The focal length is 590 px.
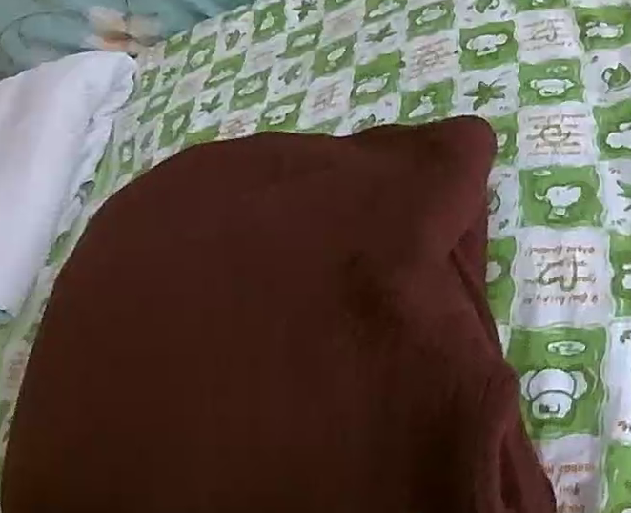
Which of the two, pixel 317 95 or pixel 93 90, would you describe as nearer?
pixel 317 95

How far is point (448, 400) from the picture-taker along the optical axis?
0.498 feet

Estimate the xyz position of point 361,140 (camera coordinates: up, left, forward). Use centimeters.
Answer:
(5.9, -2.3, 29.0)

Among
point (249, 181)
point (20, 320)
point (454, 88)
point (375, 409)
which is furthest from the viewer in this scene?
point (20, 320)

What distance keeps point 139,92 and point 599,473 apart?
573 mm

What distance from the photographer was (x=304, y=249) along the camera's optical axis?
0.213 m

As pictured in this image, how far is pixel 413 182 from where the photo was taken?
22.6 centimetres

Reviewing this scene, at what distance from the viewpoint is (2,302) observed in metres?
0.466

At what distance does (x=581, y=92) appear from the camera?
29.4 centimetres

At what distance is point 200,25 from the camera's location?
23.03 inches

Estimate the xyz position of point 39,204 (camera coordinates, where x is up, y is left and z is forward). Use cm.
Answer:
(6.0, 26.1, 51.7)

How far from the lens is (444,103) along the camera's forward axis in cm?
34.4

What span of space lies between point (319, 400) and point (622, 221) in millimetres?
156

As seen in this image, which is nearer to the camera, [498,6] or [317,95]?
[498,6]

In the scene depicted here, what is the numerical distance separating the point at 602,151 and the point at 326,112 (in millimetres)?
199

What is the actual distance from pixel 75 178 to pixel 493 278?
0.463 meters

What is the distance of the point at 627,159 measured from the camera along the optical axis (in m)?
0.252

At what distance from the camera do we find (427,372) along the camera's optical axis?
15.9cm

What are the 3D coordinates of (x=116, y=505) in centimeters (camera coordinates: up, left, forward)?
(-8.0, 6.7, 17.3)

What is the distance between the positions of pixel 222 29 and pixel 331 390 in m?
0.485

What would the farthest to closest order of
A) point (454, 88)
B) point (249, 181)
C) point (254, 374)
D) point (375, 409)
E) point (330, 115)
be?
point (330, 115) → point (454, 88) → point (249, 181) → point (254, 374) → point (375, 409)

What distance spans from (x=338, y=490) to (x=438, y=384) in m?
0.041

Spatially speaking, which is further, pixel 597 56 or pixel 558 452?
pixel 597 56
